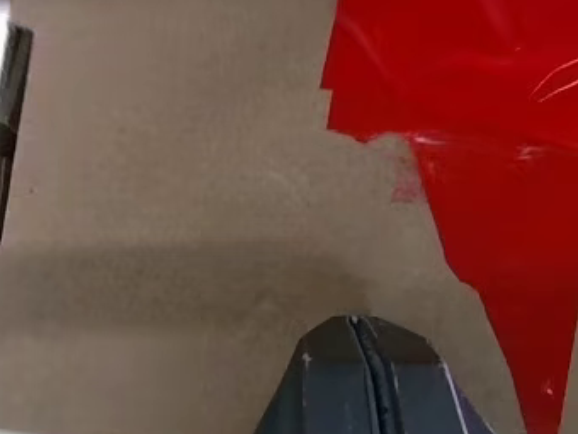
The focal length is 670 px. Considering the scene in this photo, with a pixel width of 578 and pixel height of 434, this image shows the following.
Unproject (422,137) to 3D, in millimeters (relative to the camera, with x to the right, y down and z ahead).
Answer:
(19, -11, 99)

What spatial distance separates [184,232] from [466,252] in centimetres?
4.1

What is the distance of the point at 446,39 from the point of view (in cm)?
10.1

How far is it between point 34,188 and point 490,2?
2.84 inches

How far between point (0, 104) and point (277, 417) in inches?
2.60

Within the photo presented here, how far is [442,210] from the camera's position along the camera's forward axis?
9.8cm

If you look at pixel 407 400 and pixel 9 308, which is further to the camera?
pixel 9 308

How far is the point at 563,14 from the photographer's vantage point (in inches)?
3.97

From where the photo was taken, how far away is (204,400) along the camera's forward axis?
95 millimetres

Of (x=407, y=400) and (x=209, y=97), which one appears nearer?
(x=407, y=400)

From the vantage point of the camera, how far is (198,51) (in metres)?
0.101

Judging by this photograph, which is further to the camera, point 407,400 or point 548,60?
point 548,60

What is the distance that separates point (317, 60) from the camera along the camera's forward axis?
10.1 centimetres

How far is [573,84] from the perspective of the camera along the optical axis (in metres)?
0.100

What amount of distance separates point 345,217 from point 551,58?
38mm

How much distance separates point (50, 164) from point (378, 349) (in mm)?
56

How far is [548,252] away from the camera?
9.7 centimetres

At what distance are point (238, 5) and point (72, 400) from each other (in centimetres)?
6.2

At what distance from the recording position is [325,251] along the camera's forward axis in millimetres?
97

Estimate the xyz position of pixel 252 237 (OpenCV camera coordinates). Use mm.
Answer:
(-5, 3, 98)

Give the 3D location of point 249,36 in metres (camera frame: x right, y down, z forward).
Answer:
(-0.006, -0.026, 0.101)
